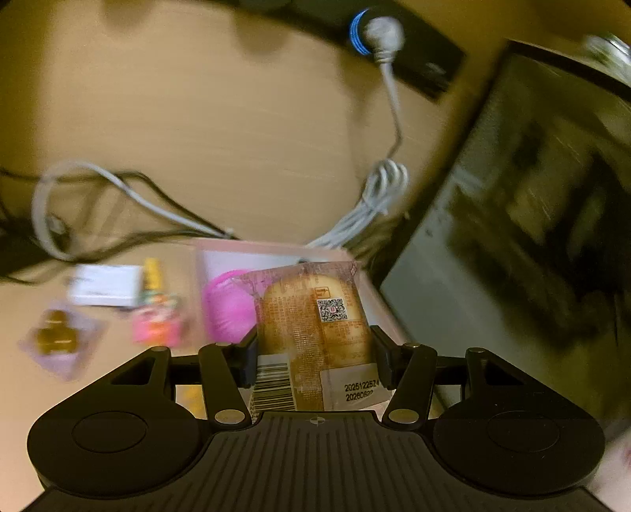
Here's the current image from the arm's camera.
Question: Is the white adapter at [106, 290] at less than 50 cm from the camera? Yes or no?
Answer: yes

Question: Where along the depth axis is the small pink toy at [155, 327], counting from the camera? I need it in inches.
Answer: 9.0

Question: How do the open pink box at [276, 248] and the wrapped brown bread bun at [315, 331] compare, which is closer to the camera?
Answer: wrapped brown bread bun

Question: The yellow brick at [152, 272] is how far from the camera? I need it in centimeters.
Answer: 30.1

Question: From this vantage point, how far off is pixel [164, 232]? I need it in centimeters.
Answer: 34.2

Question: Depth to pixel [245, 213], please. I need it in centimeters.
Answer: 37.1

